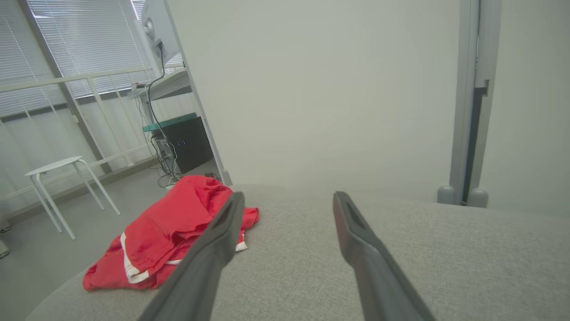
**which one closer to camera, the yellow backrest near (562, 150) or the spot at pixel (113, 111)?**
no yellow backrest in view

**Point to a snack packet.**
snack packet not found

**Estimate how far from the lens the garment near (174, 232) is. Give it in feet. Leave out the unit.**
0.9

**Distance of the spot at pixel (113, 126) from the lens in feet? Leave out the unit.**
7.1

